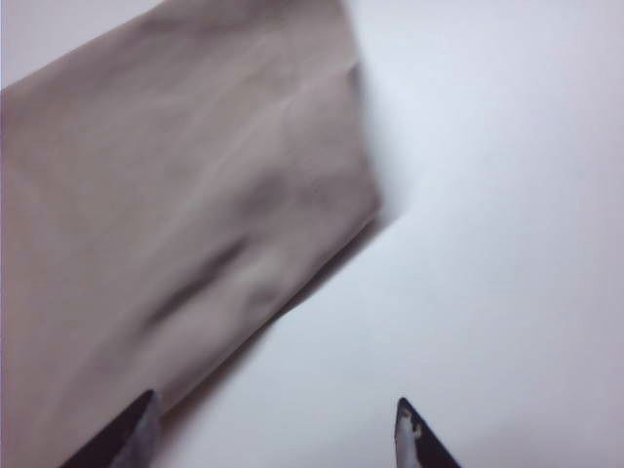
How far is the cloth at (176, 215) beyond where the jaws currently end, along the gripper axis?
~100mm
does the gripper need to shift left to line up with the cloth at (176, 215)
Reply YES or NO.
YES
